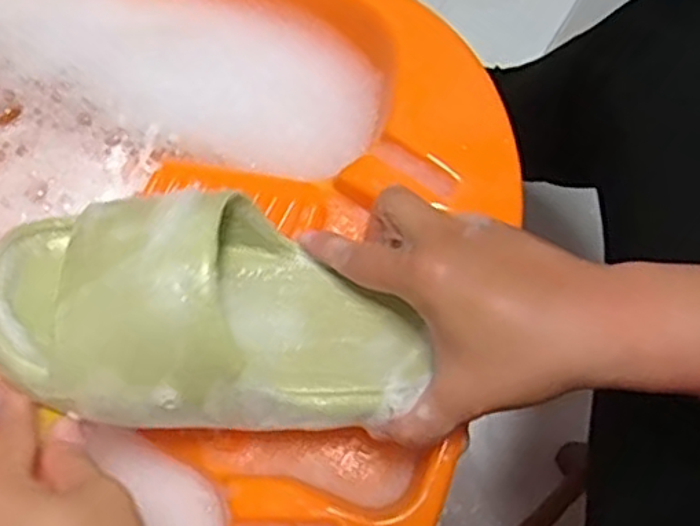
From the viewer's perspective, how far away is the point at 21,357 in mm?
365

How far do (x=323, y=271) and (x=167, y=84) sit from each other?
17.6cm

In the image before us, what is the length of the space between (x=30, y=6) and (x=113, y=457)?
29.8 centimetres

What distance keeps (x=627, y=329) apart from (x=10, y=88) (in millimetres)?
392

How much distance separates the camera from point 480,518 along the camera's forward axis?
82.1 centimetres

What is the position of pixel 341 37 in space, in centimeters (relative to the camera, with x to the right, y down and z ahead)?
(-0.5, -13.2, 48.0)

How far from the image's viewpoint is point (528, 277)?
0.357 metres

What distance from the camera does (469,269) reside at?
0.359 metres

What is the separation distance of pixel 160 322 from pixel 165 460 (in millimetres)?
108

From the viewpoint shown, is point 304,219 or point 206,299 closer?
point 206,299

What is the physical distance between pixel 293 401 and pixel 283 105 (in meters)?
0.194

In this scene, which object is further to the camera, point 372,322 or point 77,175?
point 77,175

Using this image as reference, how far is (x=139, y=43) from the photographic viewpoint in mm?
508

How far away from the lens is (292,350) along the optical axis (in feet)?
1.312

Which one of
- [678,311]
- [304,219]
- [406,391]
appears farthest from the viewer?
[304,219]

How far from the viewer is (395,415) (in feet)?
1.226

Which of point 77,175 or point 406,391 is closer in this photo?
point 406,391

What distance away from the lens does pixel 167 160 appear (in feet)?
1.607

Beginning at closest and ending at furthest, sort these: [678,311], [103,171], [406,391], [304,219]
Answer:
[678,311]
[406,391]
[304,219]
[103,171]

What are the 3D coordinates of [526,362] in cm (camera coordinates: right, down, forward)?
(7.4, 4.2, 34.8)

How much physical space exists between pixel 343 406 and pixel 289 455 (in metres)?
0.054

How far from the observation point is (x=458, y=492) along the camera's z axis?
2.685ft

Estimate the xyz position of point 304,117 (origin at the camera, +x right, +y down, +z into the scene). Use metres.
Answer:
(-0.027, -0.086, 0.481)
